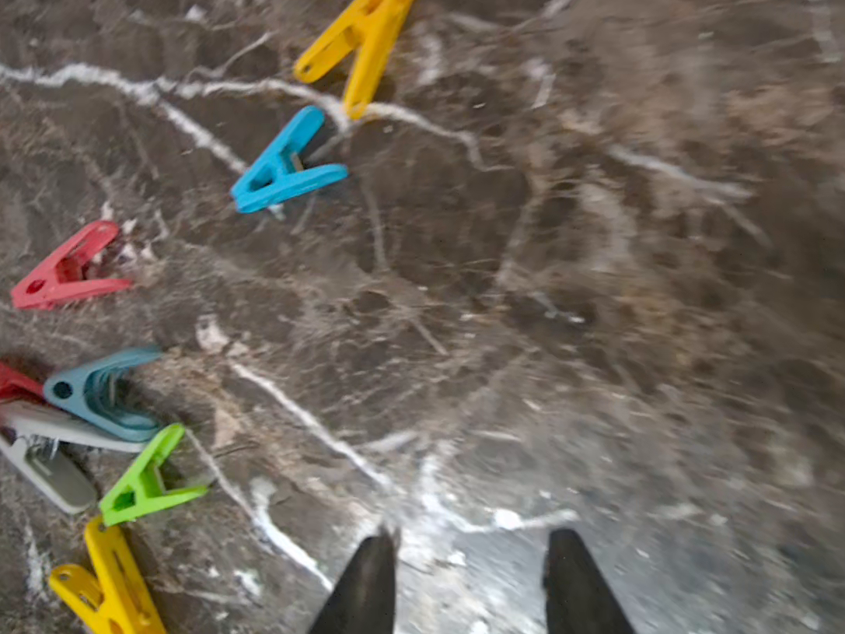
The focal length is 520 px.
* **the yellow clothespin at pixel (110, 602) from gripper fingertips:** 7.7 inches
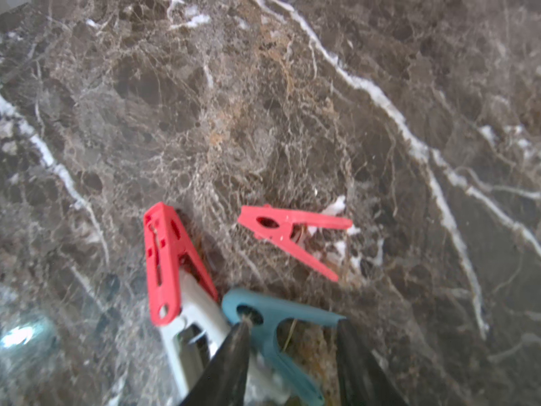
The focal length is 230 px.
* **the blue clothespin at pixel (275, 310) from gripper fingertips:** 0.5 inches
